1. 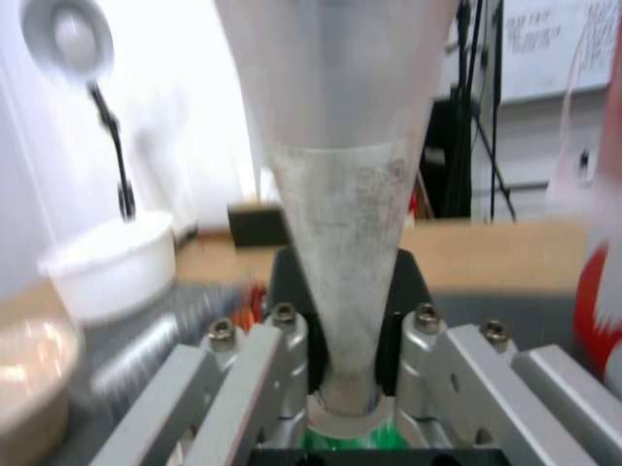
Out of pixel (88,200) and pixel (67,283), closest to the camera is pixel (67,283).
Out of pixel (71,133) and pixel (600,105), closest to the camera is pixel (71,133).
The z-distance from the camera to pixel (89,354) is 46 cm.
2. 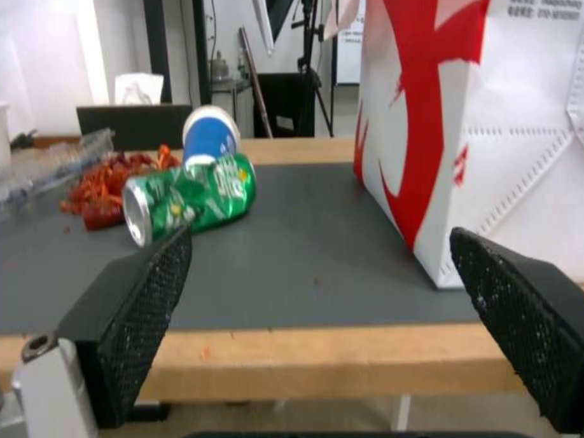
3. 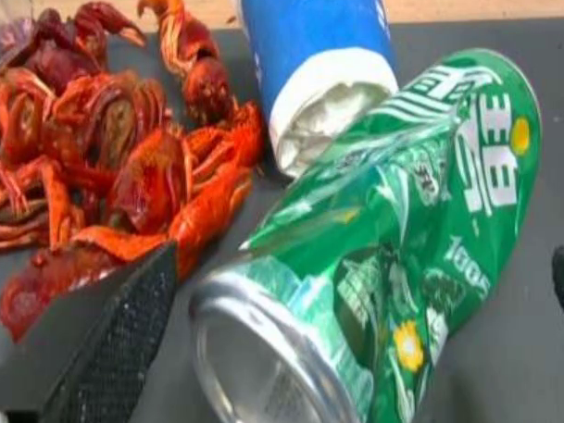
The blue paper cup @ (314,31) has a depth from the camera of 21 cm.
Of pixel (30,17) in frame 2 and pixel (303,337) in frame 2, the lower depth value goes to pixel (303,337) in frame 2.
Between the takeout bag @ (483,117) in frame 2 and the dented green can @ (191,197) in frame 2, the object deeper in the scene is the dented green can.
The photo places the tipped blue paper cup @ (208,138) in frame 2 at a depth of 45 cm.
